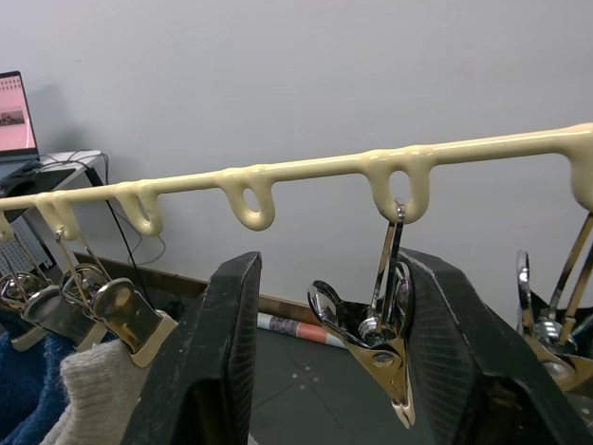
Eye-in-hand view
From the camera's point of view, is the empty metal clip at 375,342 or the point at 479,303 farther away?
empty metal clip at 375,342
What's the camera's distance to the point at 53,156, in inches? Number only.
39.8
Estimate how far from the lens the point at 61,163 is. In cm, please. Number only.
94.9
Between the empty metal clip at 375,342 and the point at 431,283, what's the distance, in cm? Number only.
3.0
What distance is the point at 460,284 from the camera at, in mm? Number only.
75
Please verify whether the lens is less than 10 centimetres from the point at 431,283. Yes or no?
yes
